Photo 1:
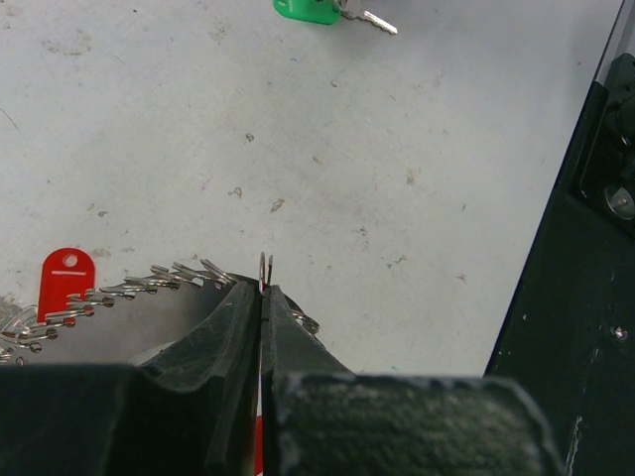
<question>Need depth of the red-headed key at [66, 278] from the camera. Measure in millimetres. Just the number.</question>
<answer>183</answer>
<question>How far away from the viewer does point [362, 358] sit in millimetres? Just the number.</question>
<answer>233</answer>
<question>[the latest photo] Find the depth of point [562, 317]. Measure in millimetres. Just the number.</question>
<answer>298</answer>
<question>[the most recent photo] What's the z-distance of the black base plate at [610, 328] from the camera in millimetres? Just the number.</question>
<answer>310</answer>
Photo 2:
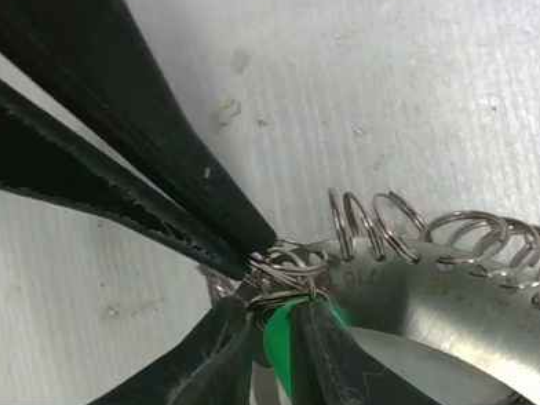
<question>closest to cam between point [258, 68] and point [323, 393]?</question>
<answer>point [323, 393]</answer>
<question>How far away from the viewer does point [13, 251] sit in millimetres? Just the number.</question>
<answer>203</answer>
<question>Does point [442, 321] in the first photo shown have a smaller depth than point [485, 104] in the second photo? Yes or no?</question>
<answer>no</answer>
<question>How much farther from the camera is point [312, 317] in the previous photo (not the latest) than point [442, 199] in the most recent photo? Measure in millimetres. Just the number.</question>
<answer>65</answer>
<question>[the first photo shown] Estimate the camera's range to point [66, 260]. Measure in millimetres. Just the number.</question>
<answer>187</answer>
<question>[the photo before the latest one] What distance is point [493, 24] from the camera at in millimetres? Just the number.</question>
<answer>385</answer>
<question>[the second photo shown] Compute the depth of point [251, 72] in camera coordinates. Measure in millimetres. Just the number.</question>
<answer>184</answer>
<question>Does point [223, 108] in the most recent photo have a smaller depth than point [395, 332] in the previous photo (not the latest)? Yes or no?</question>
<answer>yes</answer>
